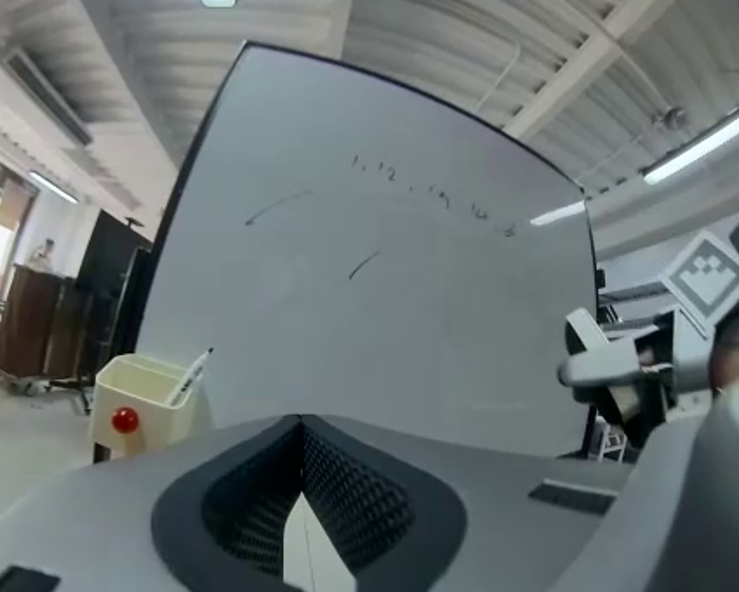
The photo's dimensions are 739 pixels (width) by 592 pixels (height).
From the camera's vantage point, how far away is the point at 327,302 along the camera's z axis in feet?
1.395

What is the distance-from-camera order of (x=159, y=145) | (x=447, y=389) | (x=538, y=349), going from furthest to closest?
(x=159, y=145)
(x=538, y=349)
(x=447, y=389)

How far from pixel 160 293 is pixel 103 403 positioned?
0.599 ft

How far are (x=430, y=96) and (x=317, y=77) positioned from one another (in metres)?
0.309

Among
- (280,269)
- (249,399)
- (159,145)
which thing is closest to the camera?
(249,399)

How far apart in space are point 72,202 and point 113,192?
0.975 metres

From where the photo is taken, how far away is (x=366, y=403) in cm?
42.7

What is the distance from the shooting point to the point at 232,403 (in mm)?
343

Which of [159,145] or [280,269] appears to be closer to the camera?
[280,269]

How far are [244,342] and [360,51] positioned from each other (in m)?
2.009

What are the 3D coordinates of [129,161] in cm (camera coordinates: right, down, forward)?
(-307.4, -183.0, 228.1)

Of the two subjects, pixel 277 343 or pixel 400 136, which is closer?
pixel 277 343

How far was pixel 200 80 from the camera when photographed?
58.59 inches

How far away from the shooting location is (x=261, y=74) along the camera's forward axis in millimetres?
439

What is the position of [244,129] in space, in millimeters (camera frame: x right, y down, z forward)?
(-224, -322, 406)

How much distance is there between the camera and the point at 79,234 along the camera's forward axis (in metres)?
2.506

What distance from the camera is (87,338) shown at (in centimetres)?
150.2

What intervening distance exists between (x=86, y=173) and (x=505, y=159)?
4716 mm

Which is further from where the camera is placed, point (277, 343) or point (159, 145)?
point (159, 145)

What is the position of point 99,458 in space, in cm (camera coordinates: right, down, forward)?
(-41.1, 27.9, 24.2)

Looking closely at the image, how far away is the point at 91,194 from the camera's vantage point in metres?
2.607

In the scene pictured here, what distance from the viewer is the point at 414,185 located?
53.7 cm

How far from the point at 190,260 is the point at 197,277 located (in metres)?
0.032
